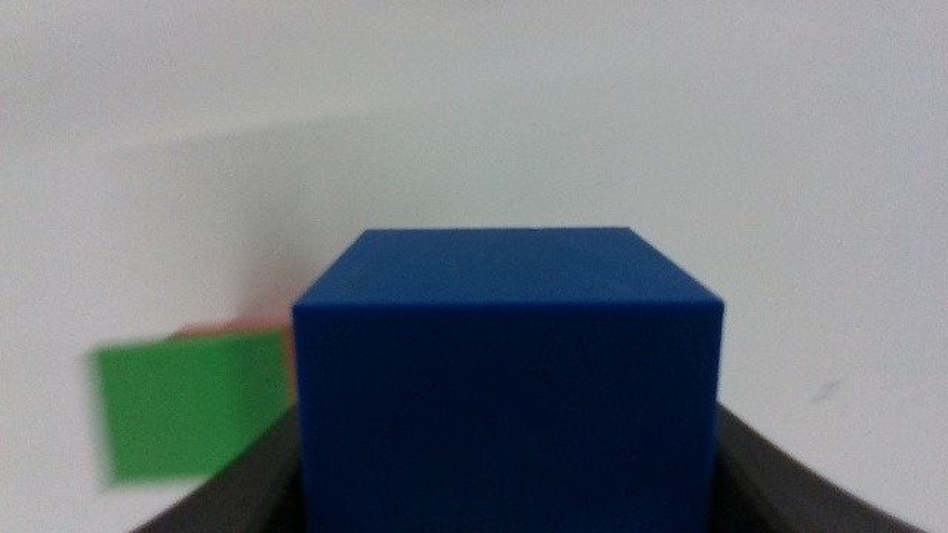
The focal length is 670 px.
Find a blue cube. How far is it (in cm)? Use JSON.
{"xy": [508, 348], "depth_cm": 8.7}
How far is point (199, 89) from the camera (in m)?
0.33
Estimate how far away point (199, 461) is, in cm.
21.7
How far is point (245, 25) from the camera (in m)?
0.33
